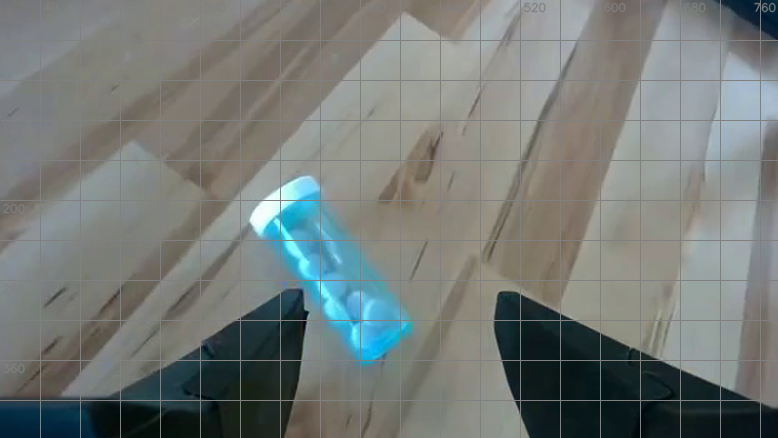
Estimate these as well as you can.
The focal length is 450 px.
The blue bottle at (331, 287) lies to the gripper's left.
